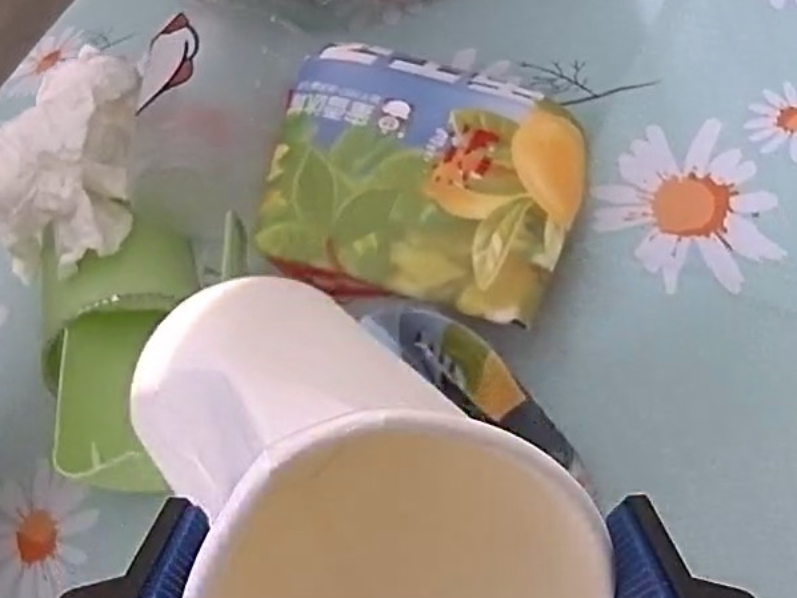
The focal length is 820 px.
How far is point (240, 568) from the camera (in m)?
0.098
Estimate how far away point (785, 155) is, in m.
0.250
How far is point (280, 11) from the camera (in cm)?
39.2
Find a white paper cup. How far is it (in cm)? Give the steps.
Pixel: (401, 581)
Endpoints: (192, 570), (596, 509)
Apparent size = √((596 - 192)² + (570 - 509)²) = 409 px
Real size ≈ 5.2 cm
Distance from the camera = focal length × real size / apparent size = 820 × 5.2 / 409 = 10.4 cm
